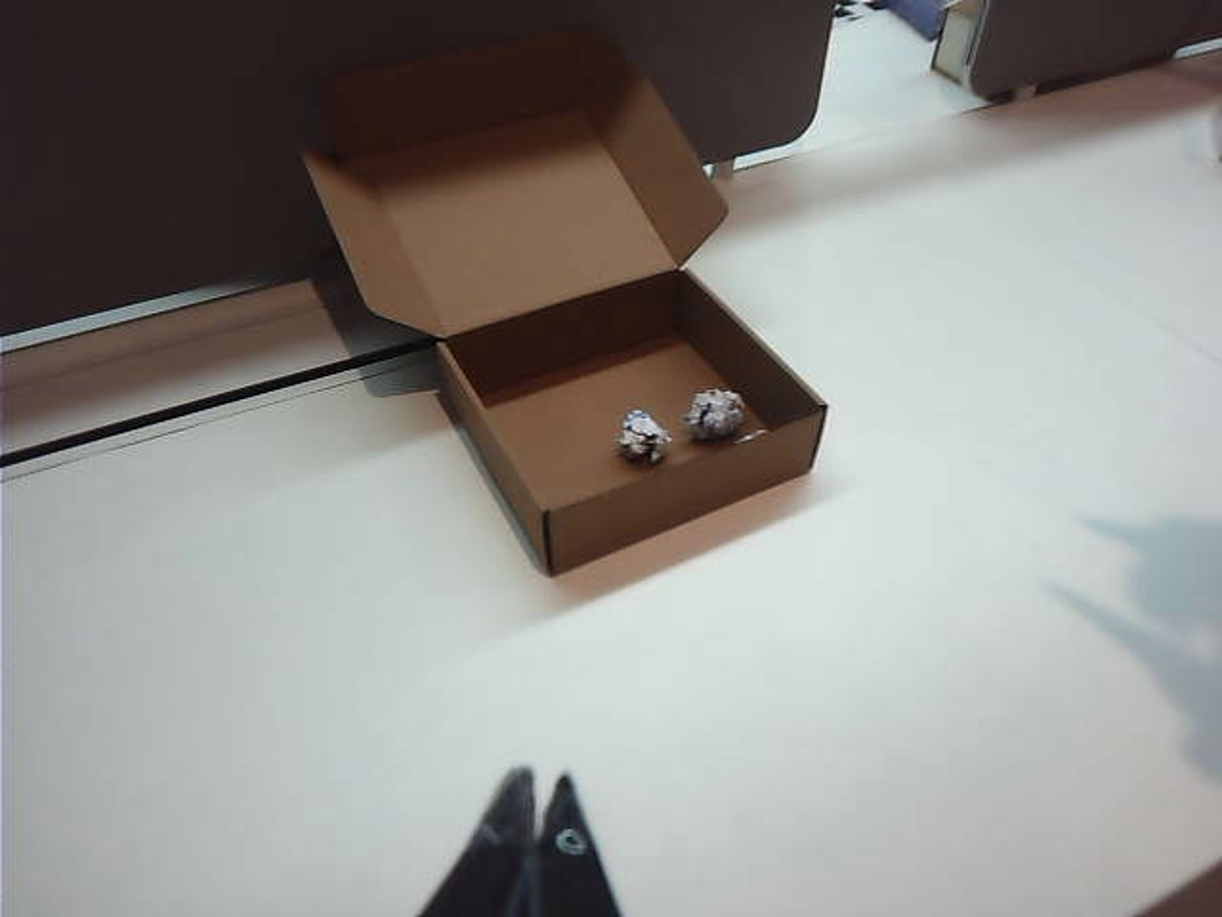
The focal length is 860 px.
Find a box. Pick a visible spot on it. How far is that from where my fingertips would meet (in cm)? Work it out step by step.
Where the fingertips would meet: pixel (542, 808), depth ≈ 9.5 cm
Box: pixel (520, 199), depth ≈ 68.8 cm
Ahead = object depth - fingertip depth = 68.8 - 9.5 = 59.3 cm
Right of the fingertips ≈ -7.6 cm
Down from the fingertips ≈ -24.5 cm
Total distance = sqrt(ahead^2 + right^2 + down^2) = sqrt(59.3^2 + (-7.6)^2 + (-24.5)^2) = 64.6 cm
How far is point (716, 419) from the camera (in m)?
0.608
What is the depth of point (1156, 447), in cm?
62.5
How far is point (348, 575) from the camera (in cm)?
54.5
